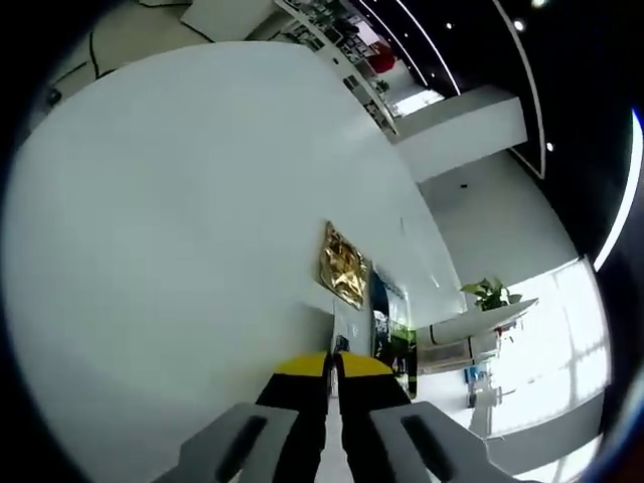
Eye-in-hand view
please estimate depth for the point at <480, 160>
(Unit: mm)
2631 mm
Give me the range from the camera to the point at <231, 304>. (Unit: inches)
4 in
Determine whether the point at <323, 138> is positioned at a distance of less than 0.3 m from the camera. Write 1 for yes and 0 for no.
1
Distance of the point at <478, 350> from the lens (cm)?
19 cm
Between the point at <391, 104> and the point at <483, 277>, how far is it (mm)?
4499 mm
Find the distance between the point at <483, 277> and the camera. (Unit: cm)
207 cm
